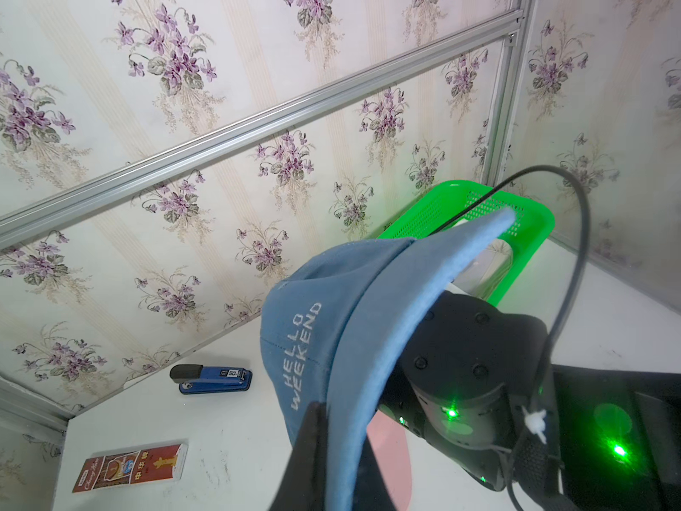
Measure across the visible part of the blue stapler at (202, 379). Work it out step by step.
Real size ≈ 15.1 cm
Edge pixels: (172, 379), (251, 379)
Size in pixels = 251 − 172 = 79 px
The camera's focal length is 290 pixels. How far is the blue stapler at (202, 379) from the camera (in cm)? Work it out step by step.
Distance = focal length × real size / size in pixels = 290 × 15.1 / 79 = 55.4 cm
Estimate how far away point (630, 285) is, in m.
0.564
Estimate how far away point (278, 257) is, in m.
0.681
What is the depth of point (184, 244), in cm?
56.8
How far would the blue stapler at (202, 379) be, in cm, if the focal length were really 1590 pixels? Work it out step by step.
Distance = focal length × real size / size in pixels = 1590 × 15.1 / 79 = 303.9 cm
